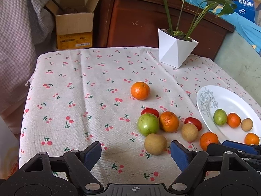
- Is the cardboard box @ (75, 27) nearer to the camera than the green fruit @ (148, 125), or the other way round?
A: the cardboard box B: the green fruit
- B
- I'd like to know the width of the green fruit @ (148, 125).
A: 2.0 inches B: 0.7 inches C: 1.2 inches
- C
